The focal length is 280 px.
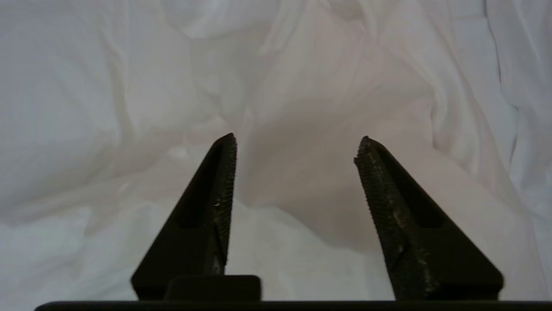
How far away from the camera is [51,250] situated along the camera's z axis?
25.8 centimetres

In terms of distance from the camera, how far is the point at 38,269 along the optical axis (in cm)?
25.4

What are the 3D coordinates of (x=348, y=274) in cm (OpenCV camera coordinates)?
(5.0, 8.3, 19.6)

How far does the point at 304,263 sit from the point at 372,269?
4.8cm

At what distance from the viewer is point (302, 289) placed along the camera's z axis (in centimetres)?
20.6

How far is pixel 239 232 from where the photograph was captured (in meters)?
0.222

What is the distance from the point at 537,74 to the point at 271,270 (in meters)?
0.349

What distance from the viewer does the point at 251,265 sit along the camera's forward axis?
21.7 centimetres

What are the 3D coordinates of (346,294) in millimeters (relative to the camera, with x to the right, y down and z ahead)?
(49, 97, 196)

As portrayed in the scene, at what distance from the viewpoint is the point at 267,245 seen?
0.708ft

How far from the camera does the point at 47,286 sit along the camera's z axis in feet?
0.816

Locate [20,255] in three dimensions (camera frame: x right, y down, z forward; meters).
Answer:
(-0.241, 0.093, 0.261)

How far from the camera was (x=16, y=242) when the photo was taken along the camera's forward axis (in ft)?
0.872

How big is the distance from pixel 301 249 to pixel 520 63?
0.329 metres

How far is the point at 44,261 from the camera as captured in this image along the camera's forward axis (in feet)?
0.837
